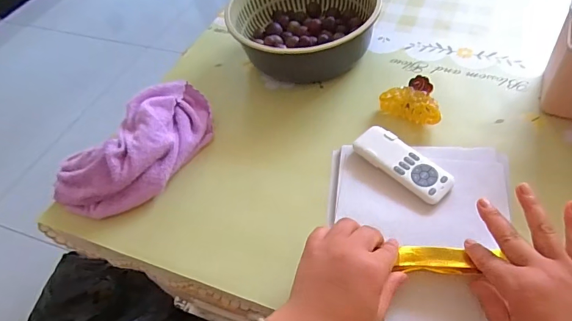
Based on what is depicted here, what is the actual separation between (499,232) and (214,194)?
325 millimetres

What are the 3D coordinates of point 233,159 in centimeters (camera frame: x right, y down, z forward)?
(-6.6, -0.1, 53.3)

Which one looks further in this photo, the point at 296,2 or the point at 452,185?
the point at 296,2

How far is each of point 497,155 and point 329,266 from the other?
0.272m

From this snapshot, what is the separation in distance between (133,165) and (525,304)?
0.426 m

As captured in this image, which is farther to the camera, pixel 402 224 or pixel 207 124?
pixel 207 124

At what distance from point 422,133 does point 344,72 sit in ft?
0.531

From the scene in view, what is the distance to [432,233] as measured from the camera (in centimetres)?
39.7

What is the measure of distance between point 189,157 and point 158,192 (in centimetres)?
5.9

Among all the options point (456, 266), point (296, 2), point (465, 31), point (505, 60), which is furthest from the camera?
point (296, 2)

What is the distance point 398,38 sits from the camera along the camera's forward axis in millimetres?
621

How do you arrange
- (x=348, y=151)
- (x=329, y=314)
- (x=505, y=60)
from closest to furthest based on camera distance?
(x=329, y=314), (x=348, y=151), (x=505, y=60)

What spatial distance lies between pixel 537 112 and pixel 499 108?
0.048m

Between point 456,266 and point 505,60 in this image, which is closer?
point 456,266

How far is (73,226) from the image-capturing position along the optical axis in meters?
0.500

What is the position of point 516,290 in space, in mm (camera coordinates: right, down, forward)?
(183, 103, 286)

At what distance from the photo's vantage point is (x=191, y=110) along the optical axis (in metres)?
0.563

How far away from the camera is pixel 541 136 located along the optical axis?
1.494 feet

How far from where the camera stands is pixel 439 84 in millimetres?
542

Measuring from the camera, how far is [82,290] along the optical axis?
0.746 m

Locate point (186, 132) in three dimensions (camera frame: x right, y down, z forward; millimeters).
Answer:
(-126, -35, 535)

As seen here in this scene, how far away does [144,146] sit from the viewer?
0.486 meters

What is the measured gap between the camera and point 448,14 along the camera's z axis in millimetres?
639
